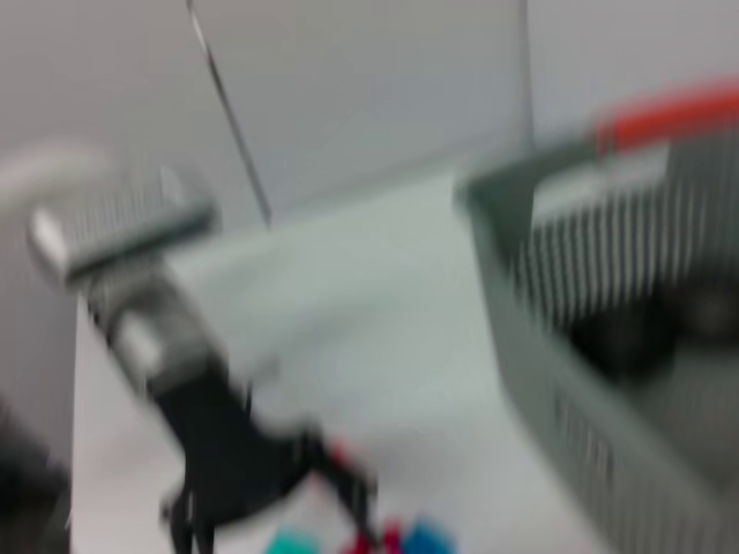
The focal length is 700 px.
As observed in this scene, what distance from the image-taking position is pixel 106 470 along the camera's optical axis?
0.56 metres

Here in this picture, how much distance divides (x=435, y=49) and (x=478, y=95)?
0.09m

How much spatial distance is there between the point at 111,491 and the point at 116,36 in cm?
43.4

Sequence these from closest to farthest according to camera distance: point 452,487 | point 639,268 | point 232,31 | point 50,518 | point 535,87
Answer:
point 452,487 < point 639,268 < point 232,31 < point 535,87 < point 50,518

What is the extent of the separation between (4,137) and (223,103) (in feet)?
0.73

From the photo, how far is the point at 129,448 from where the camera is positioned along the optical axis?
1.890 feet

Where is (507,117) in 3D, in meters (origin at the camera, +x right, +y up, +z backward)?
(0.165, 0.206, -0.884)

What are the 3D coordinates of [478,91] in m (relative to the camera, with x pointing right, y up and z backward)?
(0.125, 0.231, -0.860)

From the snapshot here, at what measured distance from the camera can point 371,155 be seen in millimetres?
865

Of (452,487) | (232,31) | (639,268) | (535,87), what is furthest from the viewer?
(535,87)

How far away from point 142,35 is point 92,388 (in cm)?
34.9

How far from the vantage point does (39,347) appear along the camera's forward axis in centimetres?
88.6

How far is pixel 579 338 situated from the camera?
1.790 ft

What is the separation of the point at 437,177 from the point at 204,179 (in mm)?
269

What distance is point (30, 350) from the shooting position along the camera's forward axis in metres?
0.88

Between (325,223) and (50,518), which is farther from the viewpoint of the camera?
(50,518)

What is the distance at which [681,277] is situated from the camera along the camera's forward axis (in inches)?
21.33

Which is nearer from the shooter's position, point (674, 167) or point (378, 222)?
point (674, 167)

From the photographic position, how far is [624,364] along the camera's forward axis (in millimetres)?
521

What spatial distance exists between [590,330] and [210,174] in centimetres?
47.7

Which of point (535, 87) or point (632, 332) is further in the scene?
point (535, 87)

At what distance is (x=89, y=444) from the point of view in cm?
59.1

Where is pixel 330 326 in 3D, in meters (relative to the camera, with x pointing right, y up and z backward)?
(-0.042, -0.042, -0.634)
